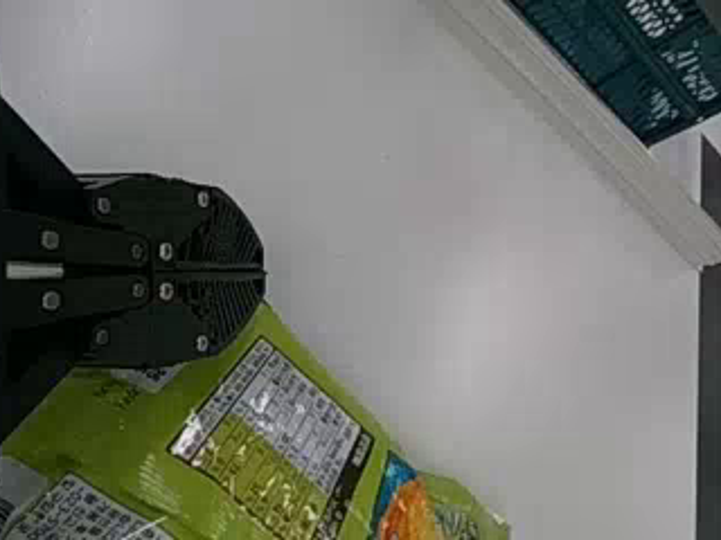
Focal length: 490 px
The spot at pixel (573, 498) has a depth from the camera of 32 centimeters.
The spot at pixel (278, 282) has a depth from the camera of 25 centimeters.
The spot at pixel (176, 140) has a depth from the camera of 25 centimeters.
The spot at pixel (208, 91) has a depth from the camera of 27 centimeters.
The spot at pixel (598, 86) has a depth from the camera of 45 centimeters.
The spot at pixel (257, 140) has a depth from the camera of 27 centimeters.
